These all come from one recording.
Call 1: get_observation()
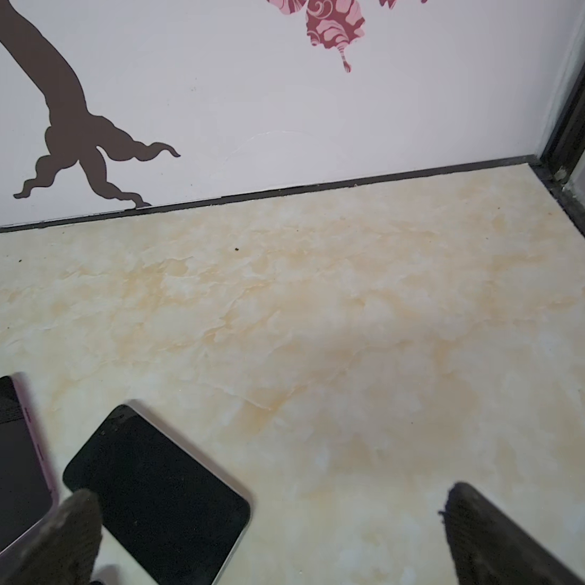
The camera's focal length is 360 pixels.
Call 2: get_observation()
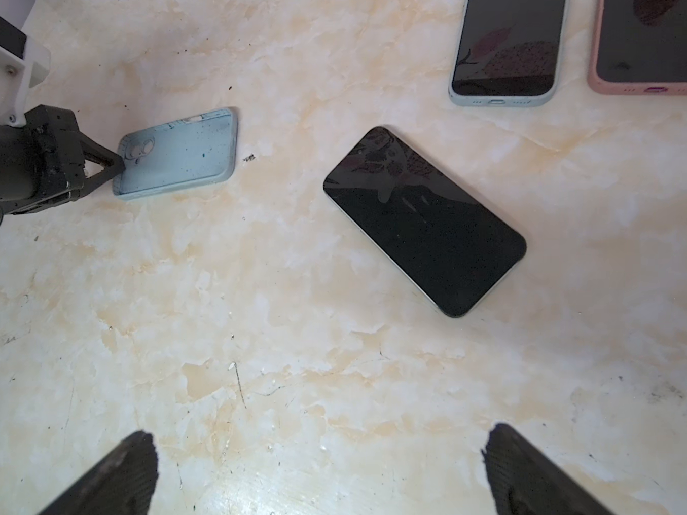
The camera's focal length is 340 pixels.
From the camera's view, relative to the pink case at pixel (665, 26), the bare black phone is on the left.
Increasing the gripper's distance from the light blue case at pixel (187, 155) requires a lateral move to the right.
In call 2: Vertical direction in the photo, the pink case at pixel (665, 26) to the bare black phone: down.
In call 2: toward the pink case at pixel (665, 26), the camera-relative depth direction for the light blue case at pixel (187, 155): closer
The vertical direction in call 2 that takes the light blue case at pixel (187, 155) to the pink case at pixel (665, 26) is up.
